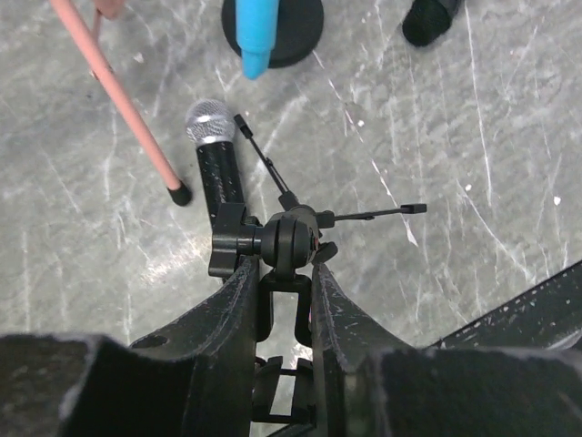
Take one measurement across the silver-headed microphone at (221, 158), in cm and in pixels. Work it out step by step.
Actual size ~ 3.8 cm
Edge pixels: (198, 165), (235, 155)
Apparent size = sqrt((235 - 198)**2 + (165 - 155)**2) = 38 px
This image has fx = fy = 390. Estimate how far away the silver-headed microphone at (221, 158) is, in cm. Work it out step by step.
Distance = focal length * actual size / apparent size = 390 * 3.8 / 38 = 39.0 cm
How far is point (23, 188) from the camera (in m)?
0.420
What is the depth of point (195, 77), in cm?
43.8
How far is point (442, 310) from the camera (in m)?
0.436
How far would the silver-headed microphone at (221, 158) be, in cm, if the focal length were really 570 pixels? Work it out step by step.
Distance = focal length * actual size / apparent size = 570 * 3.8 / 38 = 57.0 cm
